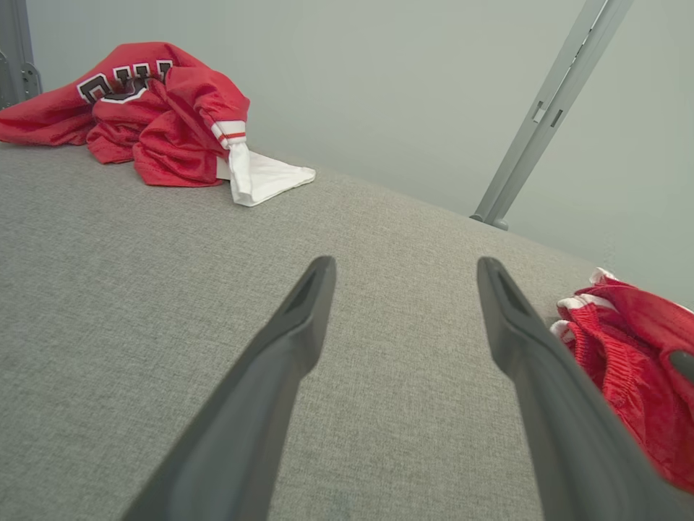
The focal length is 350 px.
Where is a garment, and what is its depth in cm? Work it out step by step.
Location: (152, 109)
Opposite edges: (143, 179), (181, 50)
Apparent span = √((181 - 143)² + (179 - 50)²) = 134 px
True span ≈ 11.9 cm
Depth = focal length × true span / apparent span = 350 × 11.9 / 134 = 31.1 cm
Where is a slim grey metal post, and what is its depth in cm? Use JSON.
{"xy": [599, 19], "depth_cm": 59.5}
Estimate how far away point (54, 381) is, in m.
0.16
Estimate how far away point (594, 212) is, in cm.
79.0
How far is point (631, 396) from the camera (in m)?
0.22
